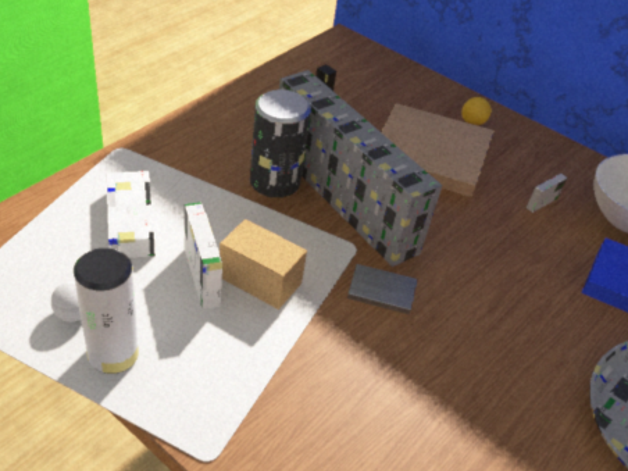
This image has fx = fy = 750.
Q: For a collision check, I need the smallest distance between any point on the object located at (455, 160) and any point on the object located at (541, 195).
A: 0.069 m.
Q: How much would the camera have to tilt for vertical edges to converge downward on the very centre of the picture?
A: 47 deg.
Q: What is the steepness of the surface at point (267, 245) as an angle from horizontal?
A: 0 deg.
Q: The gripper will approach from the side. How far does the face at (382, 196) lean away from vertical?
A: 0 deg.
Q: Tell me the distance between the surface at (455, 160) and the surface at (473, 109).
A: 0.113 m.
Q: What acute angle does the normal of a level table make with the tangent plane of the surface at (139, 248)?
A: 0 deg.
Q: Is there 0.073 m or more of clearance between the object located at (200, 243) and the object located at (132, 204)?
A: No.
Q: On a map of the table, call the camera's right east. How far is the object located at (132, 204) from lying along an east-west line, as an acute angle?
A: 78 deg.
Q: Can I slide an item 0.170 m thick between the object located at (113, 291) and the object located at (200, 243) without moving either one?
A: No.
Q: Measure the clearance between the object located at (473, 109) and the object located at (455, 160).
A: 0.014 m.
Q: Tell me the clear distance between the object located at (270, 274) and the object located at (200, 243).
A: 0.008 m.
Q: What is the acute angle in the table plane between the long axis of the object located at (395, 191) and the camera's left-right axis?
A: 55 deg.
